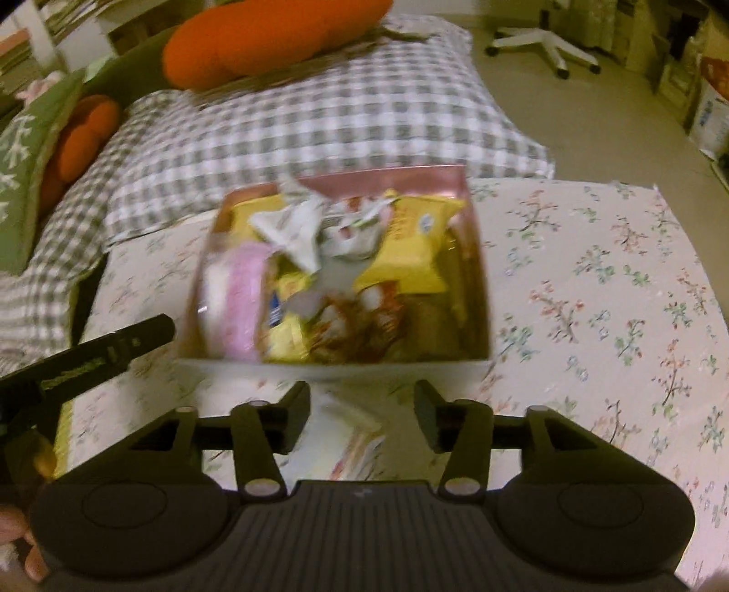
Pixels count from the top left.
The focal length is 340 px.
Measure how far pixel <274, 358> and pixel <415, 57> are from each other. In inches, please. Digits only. 17.8
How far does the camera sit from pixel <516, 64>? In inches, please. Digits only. 44.2
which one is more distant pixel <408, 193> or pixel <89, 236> pixel <89, 236>
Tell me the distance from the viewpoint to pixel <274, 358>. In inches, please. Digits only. 10.1
